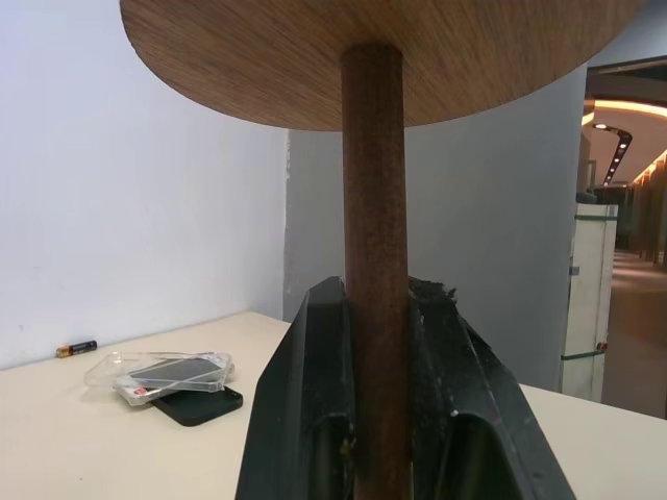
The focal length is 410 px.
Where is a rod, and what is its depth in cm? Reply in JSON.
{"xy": [373, 186], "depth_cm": 8.0}
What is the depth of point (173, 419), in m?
0.41
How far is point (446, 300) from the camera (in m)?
0.08
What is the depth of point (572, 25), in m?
0.08
